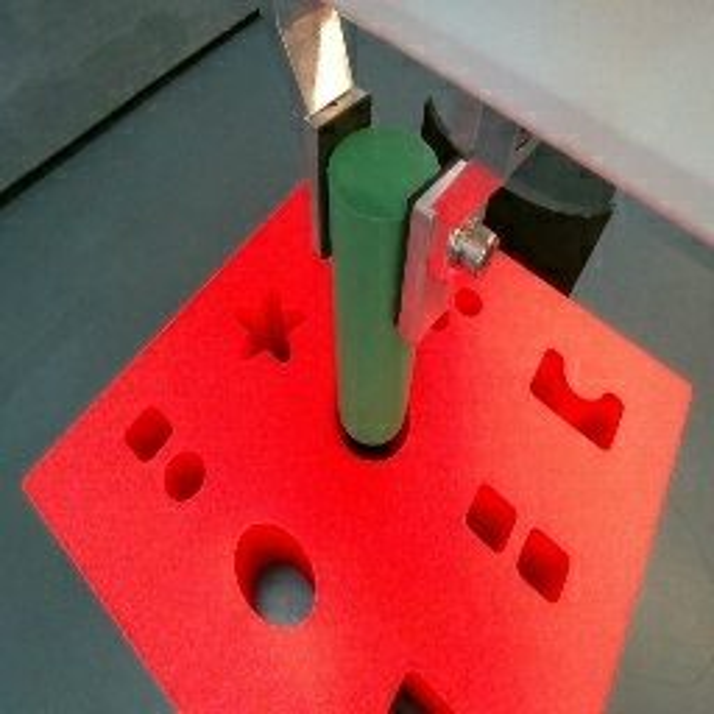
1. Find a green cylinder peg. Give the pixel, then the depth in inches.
372,294, 5.1 inches
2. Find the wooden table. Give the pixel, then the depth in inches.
No wooden table in view, so I can't say.
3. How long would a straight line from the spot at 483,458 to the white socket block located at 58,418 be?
I can't see the white socket block here.
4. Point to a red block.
168,461
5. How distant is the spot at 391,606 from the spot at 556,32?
6.0 inches
